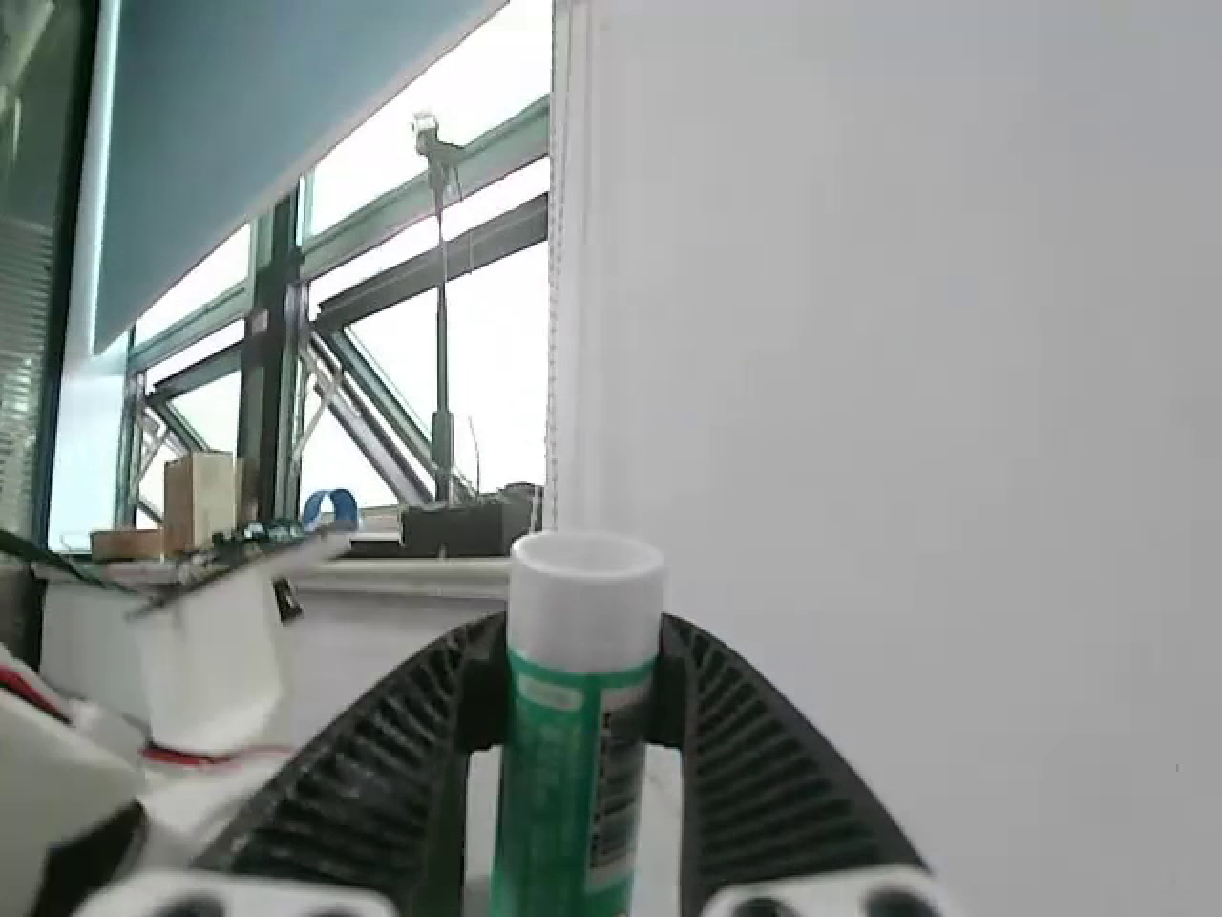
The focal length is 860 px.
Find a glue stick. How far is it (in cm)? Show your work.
Position in the image: (575, 767)
Opposite edges: (510, 722), (643, 730)
Size in pixels = √((643 − 510)² + (730 − 722)²) = 133 px
Actual size ≈ 1.8 cm
Depth = focal length × actual size ÷ size in pixels = 860 × 1.8 ÷ 133 = 11.6 cm
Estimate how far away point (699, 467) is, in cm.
62.2
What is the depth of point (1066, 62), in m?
0.47
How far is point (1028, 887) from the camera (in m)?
0.44
